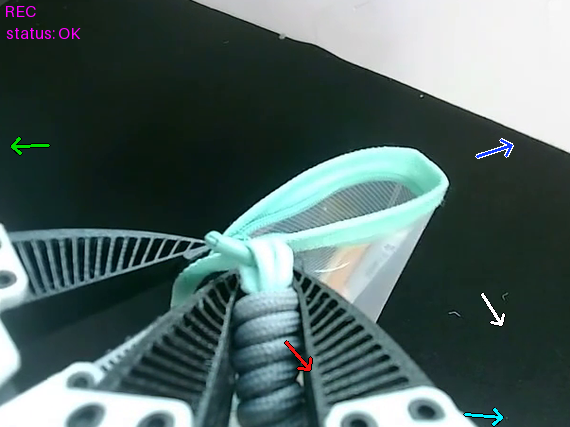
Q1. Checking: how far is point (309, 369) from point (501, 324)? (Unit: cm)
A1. 32.5 cm

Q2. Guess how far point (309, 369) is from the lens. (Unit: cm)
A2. 9.4 cm

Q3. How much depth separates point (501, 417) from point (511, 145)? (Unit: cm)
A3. 13.3 cm

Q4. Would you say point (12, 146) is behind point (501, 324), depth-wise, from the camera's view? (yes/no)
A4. yes

